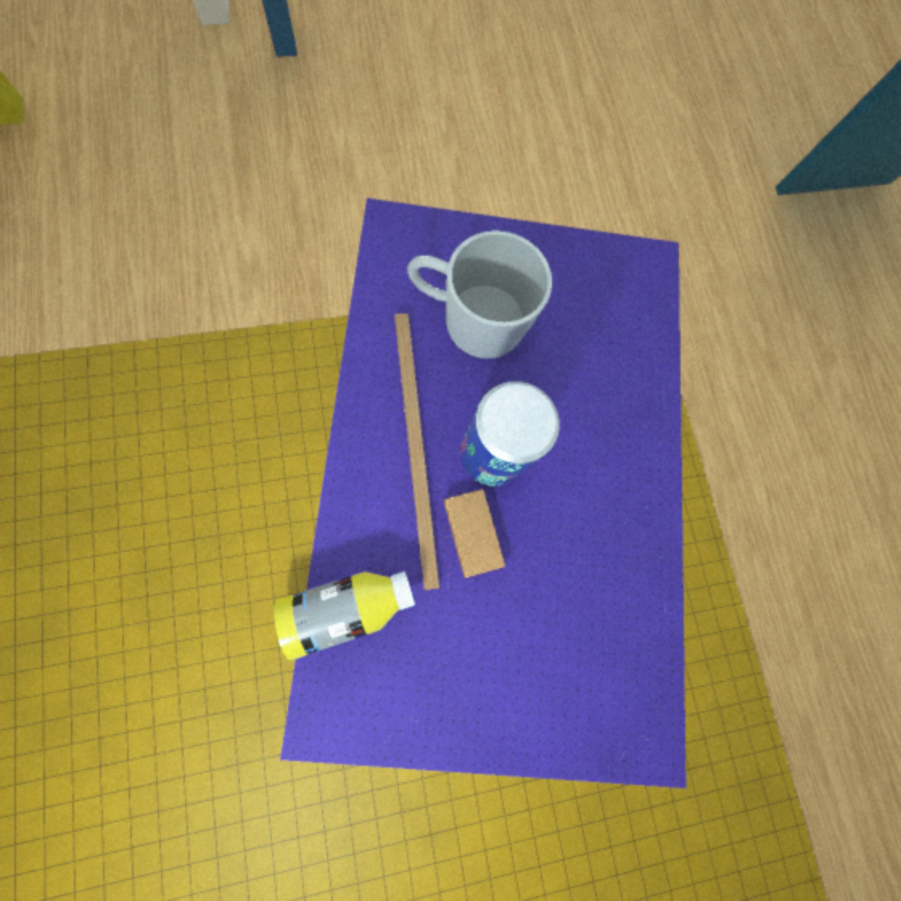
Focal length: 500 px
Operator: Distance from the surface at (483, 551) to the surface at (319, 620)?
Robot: 0.156 m.
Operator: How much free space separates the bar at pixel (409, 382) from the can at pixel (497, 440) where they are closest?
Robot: 0.036 m.
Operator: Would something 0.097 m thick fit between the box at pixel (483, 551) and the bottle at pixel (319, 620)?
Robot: No.
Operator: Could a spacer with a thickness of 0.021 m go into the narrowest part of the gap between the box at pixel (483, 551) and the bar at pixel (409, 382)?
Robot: No.
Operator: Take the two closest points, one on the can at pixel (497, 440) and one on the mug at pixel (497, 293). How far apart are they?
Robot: 0.064 m.
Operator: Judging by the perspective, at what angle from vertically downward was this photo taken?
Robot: 14 degrees.
